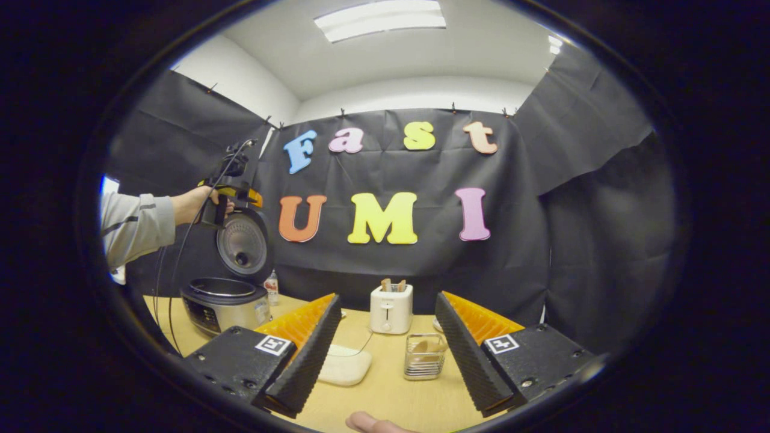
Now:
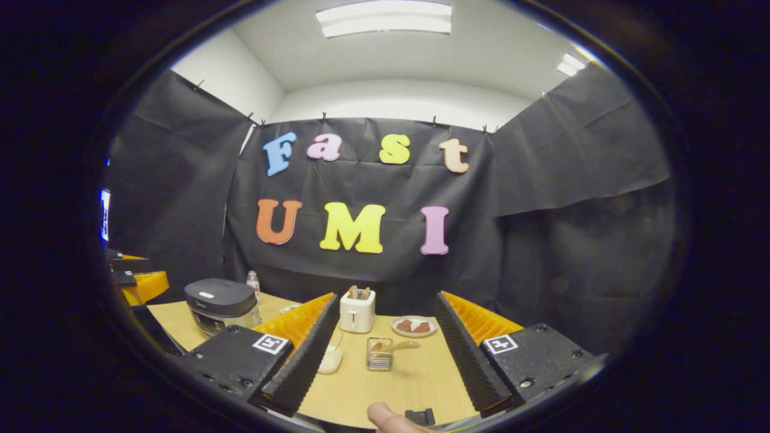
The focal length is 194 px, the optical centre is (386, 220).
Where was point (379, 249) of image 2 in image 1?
[413, 239]
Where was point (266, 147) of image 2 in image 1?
[286, 146]
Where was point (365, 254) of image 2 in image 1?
[398, 246]
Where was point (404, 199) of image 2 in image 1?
[435, 184]
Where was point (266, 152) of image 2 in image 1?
[287, 151]
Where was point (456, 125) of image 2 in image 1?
[475, 110]
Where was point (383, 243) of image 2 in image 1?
[417, 232]
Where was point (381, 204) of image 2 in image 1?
[412, 191]
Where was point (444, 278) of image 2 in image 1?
[488, 268]
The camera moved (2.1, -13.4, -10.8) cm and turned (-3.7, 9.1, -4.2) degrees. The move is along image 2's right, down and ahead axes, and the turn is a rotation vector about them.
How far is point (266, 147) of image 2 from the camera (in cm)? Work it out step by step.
Same point in image 1: (286, 146)
Lens distortion: too large to triangulate
Estimated depth ≈ 114.3 cm
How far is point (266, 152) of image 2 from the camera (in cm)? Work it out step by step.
Same point in image 1: (287, 151)
Lens distortion: too large to triangulate
Estimated depth ≈ 114.3 cm
